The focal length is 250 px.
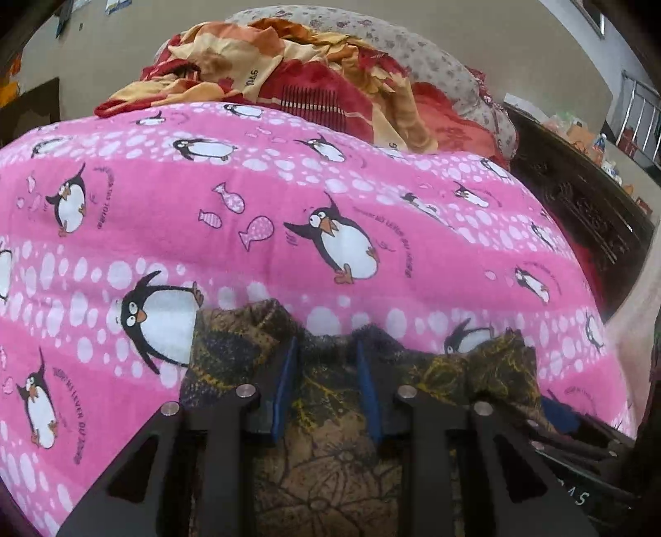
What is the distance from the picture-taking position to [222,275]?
109 mm

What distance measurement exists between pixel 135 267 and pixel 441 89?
0.884m

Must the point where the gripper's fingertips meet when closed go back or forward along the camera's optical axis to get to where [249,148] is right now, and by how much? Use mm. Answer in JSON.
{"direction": "forward", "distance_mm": 49}

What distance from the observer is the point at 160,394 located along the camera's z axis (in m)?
0.081

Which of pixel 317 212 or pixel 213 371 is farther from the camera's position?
pixel 317 212

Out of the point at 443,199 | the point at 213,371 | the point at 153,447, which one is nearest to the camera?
the point at 153,447

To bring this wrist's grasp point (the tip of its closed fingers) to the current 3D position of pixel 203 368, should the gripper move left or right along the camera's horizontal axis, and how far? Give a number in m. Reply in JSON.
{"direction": "left", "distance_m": 0.049}

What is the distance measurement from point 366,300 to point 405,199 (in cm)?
12.2

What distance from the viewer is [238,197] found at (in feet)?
0.410

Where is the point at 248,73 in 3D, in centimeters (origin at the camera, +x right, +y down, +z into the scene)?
(-16.7, -43.3, 39.0)

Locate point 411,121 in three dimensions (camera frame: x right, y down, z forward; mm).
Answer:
(219, -405, 544)

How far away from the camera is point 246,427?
0.210 ft

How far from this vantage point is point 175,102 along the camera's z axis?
0.222m

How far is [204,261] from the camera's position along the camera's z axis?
107 mm

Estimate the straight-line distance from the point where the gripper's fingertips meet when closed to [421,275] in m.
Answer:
0.065

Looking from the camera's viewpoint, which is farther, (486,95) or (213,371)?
(486,95)

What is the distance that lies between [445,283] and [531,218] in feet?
0.778

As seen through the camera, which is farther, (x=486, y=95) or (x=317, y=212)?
(x=486, y=95)

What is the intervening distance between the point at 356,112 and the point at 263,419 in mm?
588

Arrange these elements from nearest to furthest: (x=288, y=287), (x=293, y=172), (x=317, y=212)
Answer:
(x=288, y=287), (x=317, y=212), (x=293, y=172)

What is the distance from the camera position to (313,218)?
5.23 inches

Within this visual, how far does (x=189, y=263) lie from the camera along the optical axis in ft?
0.346

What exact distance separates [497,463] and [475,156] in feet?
1.339

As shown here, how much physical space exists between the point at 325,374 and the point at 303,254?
56 mm

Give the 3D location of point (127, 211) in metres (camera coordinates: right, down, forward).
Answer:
(-0.109, -0.036, 0.104)

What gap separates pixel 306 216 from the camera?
13.2cm

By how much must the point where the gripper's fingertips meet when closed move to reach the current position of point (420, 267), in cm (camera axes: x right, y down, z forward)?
(5.5, -4.1, 1.0)
